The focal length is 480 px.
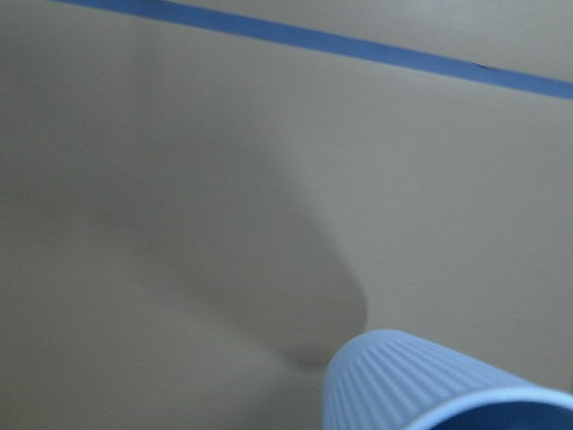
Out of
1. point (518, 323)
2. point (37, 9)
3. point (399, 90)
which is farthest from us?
point (518, 323)

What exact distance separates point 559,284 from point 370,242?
11.8cm

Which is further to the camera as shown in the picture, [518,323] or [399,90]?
[518,323]

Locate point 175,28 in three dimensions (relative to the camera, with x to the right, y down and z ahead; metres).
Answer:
(-0.054, -0.090, 0.234)

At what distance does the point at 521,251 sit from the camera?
0.27 meters

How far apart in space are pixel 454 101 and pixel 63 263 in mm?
217

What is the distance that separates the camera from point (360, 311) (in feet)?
0.85

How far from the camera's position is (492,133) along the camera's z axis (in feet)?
0.87

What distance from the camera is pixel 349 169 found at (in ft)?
0.83

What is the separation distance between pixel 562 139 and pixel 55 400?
0.30 m

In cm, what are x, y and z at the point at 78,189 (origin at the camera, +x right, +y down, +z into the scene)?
(-9.9, -1.2, 23.2)

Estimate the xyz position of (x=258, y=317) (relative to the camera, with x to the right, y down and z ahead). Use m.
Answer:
(-0.014, 0.053, 0.250)

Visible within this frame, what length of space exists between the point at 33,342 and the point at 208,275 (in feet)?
0.29

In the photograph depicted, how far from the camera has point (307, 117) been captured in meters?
0.25

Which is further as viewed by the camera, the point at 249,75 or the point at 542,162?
the point at 542,162

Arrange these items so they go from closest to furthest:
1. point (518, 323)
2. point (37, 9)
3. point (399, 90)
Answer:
1. point (37, 9)
2. point (399, 90)
3. point (518, 323)

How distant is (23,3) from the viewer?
0.22 m

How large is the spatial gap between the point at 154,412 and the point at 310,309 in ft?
0.31

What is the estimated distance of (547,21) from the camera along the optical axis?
0.27 m

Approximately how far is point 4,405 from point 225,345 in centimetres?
10.8

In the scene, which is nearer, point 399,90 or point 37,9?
point 37,9

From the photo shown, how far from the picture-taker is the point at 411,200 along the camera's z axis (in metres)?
0.26

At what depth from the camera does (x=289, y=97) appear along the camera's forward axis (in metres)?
0.24
